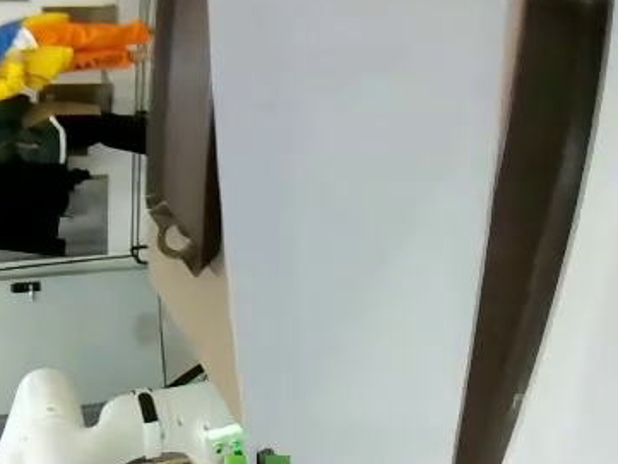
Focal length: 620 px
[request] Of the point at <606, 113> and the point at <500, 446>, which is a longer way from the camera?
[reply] The point at <500, 446>
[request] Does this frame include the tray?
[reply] Yes
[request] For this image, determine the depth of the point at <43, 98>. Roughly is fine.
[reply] Approximately 349 centimeters
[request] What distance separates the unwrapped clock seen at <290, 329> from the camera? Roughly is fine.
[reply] Can't see any unwrapped clock
